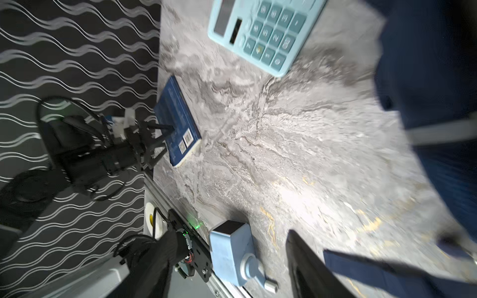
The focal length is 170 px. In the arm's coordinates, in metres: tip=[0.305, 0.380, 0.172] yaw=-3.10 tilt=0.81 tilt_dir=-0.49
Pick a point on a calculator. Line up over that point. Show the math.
Calculator: pixel (264, 30)
Spot straight below the gripper: (318, 180)
Error right in the picture ≈ -0.068 m
Error up in the picture ≈ 0.186 m
Picture right, in the arm's axes = (cos(yaw), sin(yaw)) = (cos(-3.10), sin(-3.10)) = (-0.999, -0.042)
Picture up, in the arm's axes = (-sin(yaw), cos(yaw)) = (0.042, -0.999)
Move = error right × picture right + error up × picture up = -0.068 × (-0.999, -0.042) + 0.186 × (0.042, -0.999) = (0.076, -0.183) m
New position = tip + move = (0.305, 0.380) + (0.076, -0.183) = (0.381, 0.197) m
Distance to move = √(0.076² + (-0.183)²) = 0.198 m
Lined up to begin with (within 0.02 m)? 0.198 ≥ 0.02, so no
